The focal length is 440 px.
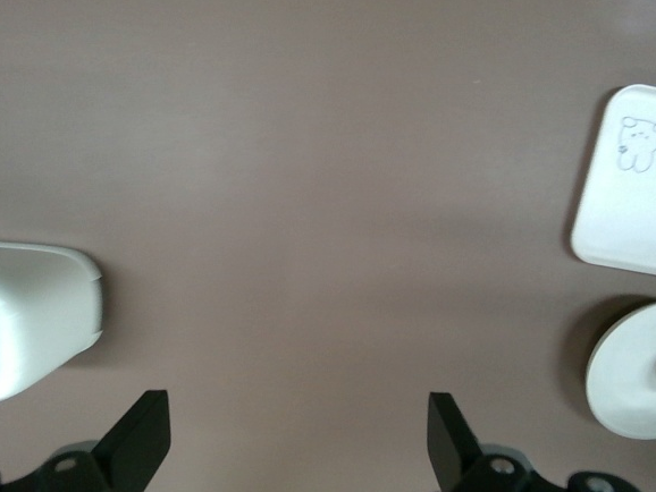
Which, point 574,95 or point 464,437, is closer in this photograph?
point 464,437

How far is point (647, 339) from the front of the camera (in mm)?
585

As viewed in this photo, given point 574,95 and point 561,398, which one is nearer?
point 574,95

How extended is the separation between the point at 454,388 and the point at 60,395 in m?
0.534

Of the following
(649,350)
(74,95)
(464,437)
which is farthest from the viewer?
(649,350)

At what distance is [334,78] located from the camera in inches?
20.74

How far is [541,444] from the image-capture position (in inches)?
24.09

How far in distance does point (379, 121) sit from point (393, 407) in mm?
378

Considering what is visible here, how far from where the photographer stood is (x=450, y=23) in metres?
0.519

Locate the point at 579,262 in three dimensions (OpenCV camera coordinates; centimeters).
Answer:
(32.7, 2.2, 57.0)

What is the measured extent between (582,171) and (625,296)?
17.9 cm

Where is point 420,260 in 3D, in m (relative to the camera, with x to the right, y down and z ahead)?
(0.118, 0.018, 0.565)

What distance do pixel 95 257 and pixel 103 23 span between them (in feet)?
0.924

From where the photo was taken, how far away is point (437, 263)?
56.6cm

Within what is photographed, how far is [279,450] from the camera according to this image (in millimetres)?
604

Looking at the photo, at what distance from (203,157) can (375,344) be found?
32.4 centimetres

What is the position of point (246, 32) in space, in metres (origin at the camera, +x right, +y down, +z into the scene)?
(-0.095, -0.251, 0.516)

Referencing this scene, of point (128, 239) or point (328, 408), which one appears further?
point (328, 408)

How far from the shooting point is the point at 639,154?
0.544 meters

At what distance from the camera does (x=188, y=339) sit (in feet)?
1.889

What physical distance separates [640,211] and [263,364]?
1.718 feet

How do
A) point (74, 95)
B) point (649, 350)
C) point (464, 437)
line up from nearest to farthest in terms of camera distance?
point (464, 437) → point (74, 95) → point (649, 350)

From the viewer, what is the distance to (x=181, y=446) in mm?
600
